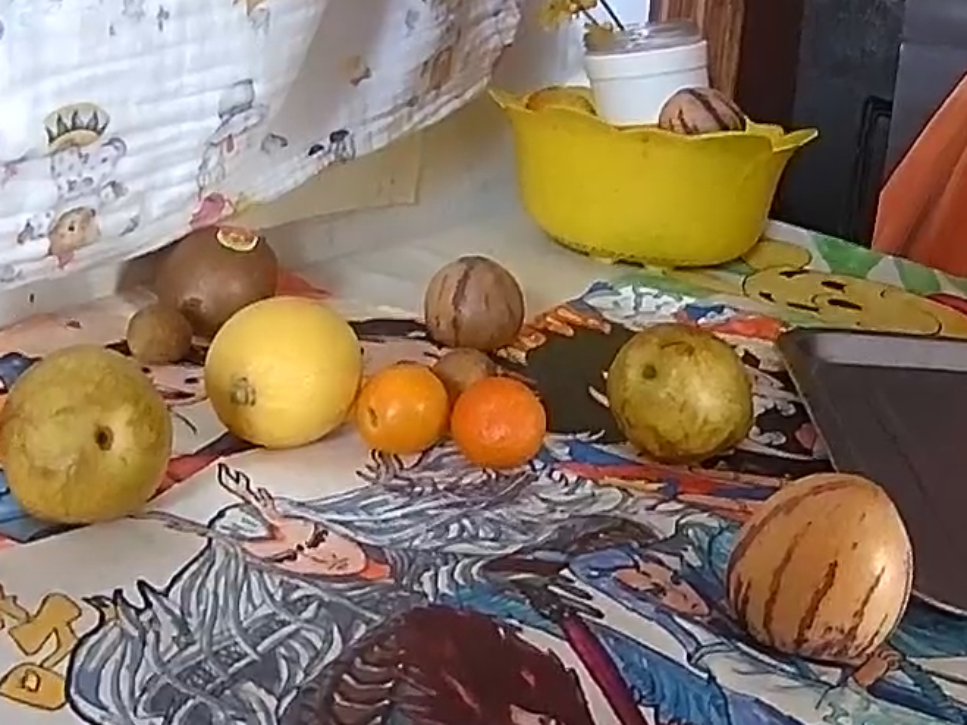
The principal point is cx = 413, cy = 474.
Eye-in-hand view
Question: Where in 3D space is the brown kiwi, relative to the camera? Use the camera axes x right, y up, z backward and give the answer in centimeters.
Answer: (-9.0, 9.5, -48.0)

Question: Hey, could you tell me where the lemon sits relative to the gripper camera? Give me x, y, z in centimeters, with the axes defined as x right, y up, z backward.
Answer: (-4.3, 4.0, -36.4)

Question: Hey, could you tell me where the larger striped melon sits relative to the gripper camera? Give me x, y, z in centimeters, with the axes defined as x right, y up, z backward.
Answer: (10.6, -2.0, -27.2)

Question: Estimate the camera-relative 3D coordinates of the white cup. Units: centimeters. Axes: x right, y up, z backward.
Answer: (14.2, 26.9, -62.7)

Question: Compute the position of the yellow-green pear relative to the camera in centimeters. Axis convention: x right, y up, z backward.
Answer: (-9.3, 1.6, -29.4)

